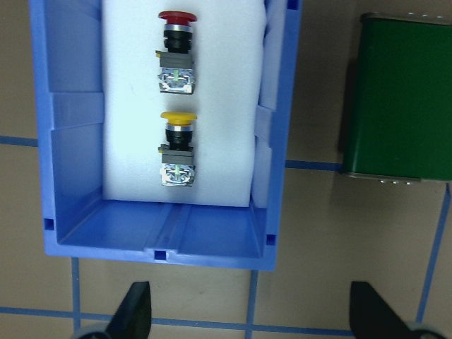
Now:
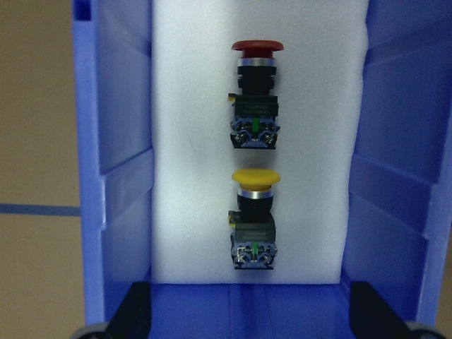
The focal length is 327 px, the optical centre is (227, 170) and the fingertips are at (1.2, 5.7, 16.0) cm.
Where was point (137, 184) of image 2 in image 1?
[85, 112]
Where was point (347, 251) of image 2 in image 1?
[254, 183]
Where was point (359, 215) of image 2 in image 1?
[262, 154]
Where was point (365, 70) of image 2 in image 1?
[264, 41]
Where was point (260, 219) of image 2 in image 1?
[182, 149]
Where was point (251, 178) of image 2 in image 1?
[175, 115]
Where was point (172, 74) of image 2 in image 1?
[117, 35]
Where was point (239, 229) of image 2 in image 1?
[165, 155]
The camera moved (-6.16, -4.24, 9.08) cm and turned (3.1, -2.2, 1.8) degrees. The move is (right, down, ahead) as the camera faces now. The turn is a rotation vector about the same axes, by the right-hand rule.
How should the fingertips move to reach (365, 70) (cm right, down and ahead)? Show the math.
Match in image 1: (264, 41)
Lens distortion: small
Corrected for the turn = (264, 41) rotated by (-3.1, 2.2, -1.8) degrees = (272, 59)
Disparity in x = 272 - 365 = -93 px
Pixels from centre = 272 - 227 = 45 px
Depth = (focal length * move right - pixels from centre * move ahead) / disparity = (327 * (-6.16) - 45 * 9.08) / (-93) = (-2014.32 - 408.6) / (-93) = -2422.92 / (-93) = 26.1 cm
Right of the camera = (x - centre x) * depth / focal length = (365 - 227) * 26.1 / 327 = 11.0 cm
Down from the camera = (y - centre y) * depth / focal length = (70 - 170) * 26.1 / 327 = -8.0 cm
Offset = (right, down, depth) - fingertips = (11.0, -8.0, 26.1) - (1.2, 5.7, 16.0) = (9.8, -13.7, 10.1) cm
Would closing now pinch that exact spot? no
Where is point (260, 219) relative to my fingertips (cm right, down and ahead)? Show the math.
Match in image 1: (182, 149)
Lens distortion: small
Corrected for the turn = (182, 149) rotated by (-3.1, 2.2, -1.8) degrees = (194, 168)
Disparity in x = 194 - 260 = -66 px
Pixels from centre = 194 - 227 = -33 px
Depth = (focal length * move right - pixels from centre * move ahead) / disparity = (327 * (-6.16) - (-33) * 9.08) / (-66) = (-2014.32 - (-299.64)) / (-66) = -1714.68 / (-66) = 26.0 cm
Right of the camera = (x - centre x) * depth / focal length = (260 - 227) * 26.0 / 327 = 2.6 cm
Down from the camera = (y - centre y) * depth / focal length = (219 - 170) * 26.0 / 327 = 3.9 cm
Offset = (right, down, depth) - fingertips = (2.6, 3.9, 26.0) - (1.2, 5.7, 16.0) = (1.4, -1.8, 10.0) cm
Would closing now pinch that exact spot? no
